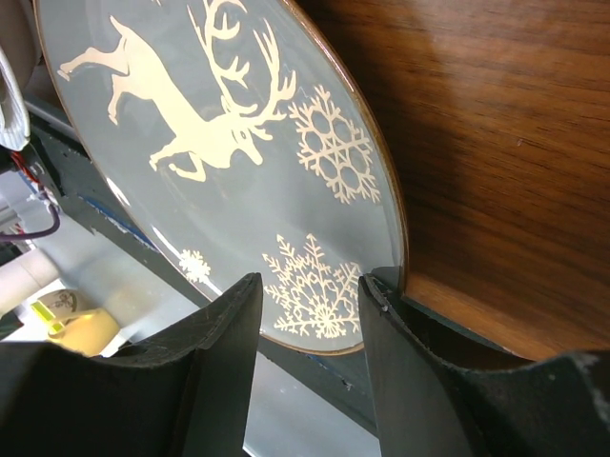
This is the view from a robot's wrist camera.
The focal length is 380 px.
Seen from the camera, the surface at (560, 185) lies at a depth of 100 mm.
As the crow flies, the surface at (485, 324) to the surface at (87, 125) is 230 mm.
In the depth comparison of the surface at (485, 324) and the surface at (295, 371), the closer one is the surface at (485, 324).
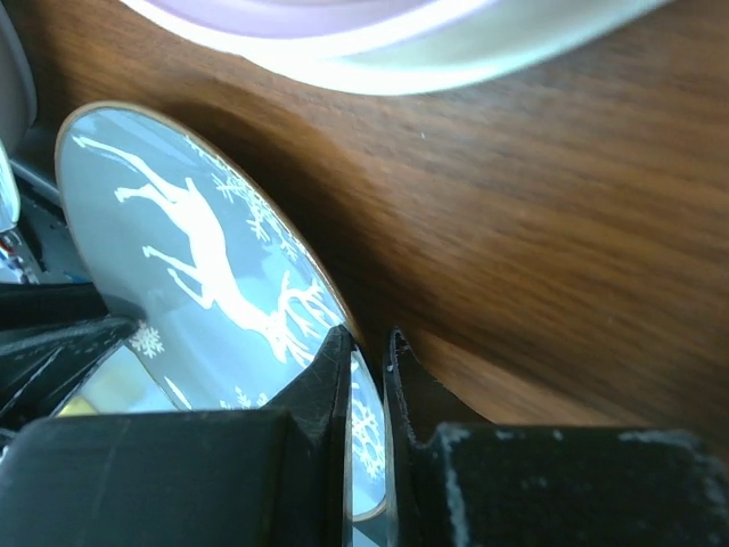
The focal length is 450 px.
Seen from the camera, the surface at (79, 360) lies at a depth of 246 mm.
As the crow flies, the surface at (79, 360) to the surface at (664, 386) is 273 mm.
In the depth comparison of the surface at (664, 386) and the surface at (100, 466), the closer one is the surface at (100, 466).
